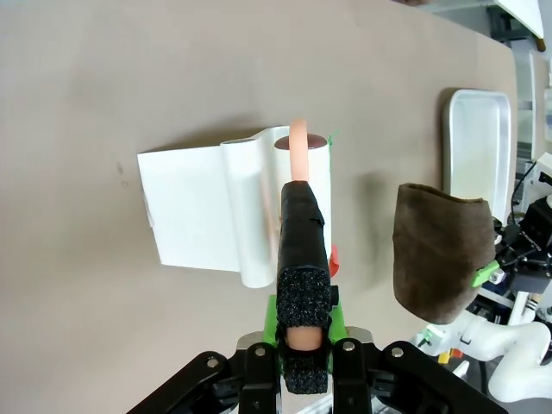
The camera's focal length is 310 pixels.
Would the white roll at [246, 168] make it through a 71 millimeters-wide passage?
1. No
2. Yes
2. Yes
distance from camera to the white roll at [246, 168]?
1. 200 millimeters
2. 335 millimeters
3. 119 millimeters
1. 200 millimeters
